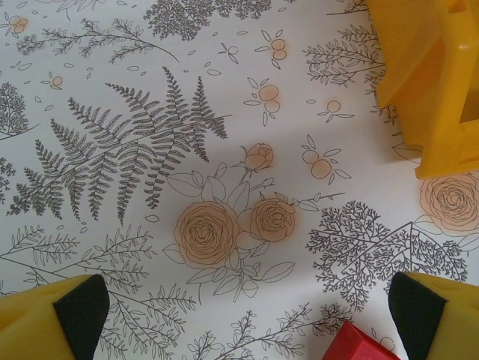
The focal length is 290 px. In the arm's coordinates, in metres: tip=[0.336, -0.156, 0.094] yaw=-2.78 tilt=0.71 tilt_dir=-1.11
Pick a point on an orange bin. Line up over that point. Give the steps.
Orange bin: pixel (428, 37)
Going straight down, the gripper lands at: (258, 273)
Error right in the picture ≈ 0.076 m
Error up in the picture ≈ 0.096 m
Picture right, in the arm's axes = (cos(yaw), sin(yaw)) = (cos(-2.78), sin(-2.78)) = (-0.935, -0.354)
Picture up, in the arm's axes = (-sin(yaw), cos(yaw)) = (0.354, -0.935)
Move = error right × picture right + error up × picture up = 0.076 × (-0.935, -0.354) + 0.096 × (0.354, -0.935) = (-0.037, -0.117) m
Goal = tip + move = (0.336, -0.156) + (-0.037, -0.117) = (0.299, -0.273) m
Length of the move = √((-0.037)² + (-0.117)²) = 0.123 m
Already lined up (within 0.02 m)? 0.123 ≥ 0.02, so no
